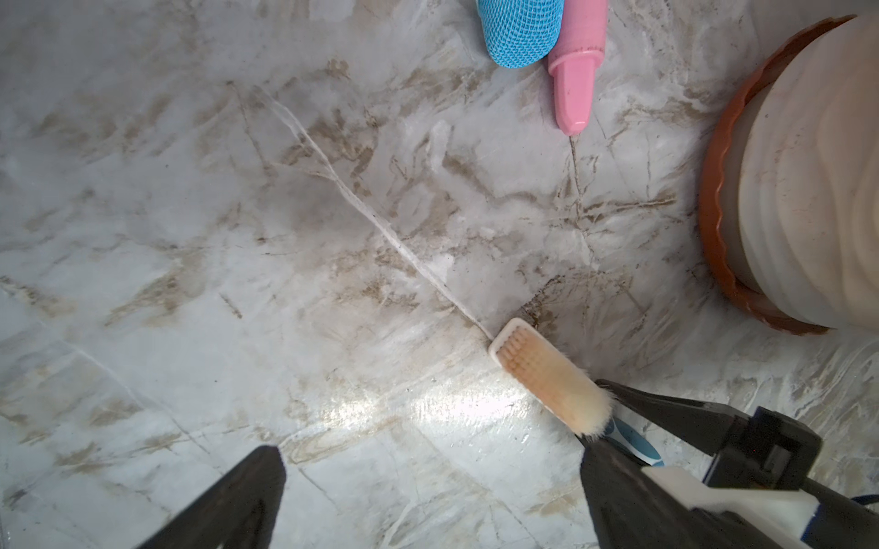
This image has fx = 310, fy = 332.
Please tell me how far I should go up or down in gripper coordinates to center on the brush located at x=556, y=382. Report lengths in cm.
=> It's 5.3 centimetres down.
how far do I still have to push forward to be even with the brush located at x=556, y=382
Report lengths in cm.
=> The brush located at x=556, y=382 is 8.8 centimetres ahead.
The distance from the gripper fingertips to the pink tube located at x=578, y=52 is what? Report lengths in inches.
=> Around 8.5 inches, I'd say.
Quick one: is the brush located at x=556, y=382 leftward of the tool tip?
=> no
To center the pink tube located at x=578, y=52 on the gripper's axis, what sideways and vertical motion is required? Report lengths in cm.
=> Move 8.5 centimetres right and 12.1 centimetres up.
